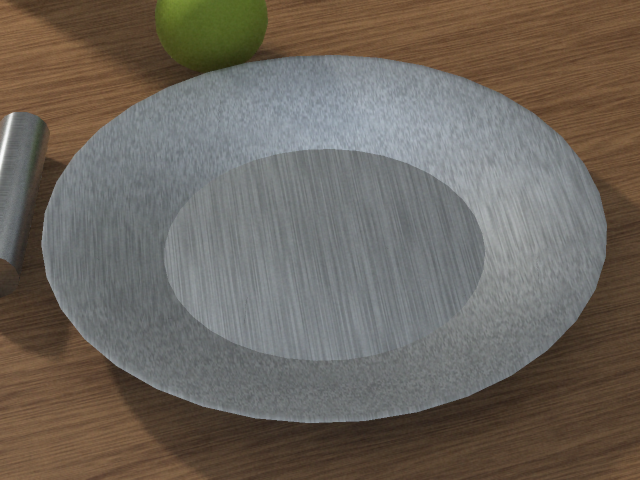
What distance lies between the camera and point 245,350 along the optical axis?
868mm

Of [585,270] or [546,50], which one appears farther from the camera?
[546,50]

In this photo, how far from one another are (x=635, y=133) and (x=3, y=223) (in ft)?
1.076

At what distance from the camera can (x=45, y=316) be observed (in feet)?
2.934

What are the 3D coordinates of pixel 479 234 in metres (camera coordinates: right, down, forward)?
(0.077, -0.003, 0.928)

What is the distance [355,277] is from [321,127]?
112 millimetres

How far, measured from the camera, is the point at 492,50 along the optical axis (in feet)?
3.447

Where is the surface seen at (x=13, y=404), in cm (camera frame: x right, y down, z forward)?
(-13.6, 7.3, 85.1)

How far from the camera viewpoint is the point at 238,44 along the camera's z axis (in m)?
1.009

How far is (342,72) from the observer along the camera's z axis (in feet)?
3.293

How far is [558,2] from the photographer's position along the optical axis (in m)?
1.085

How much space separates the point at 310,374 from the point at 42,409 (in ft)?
0.392

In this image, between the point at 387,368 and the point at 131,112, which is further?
the point at 131,112

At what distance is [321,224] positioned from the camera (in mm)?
935

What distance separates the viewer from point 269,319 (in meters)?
0.885

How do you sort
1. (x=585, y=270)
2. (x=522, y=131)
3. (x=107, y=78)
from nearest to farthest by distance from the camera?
1. (x=585, y=270)
2. (x=522, y=131)
3. (x=107, y=78)

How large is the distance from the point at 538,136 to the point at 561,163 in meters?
0.023

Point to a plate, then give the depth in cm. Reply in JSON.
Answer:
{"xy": [324, 238], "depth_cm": 92.7}
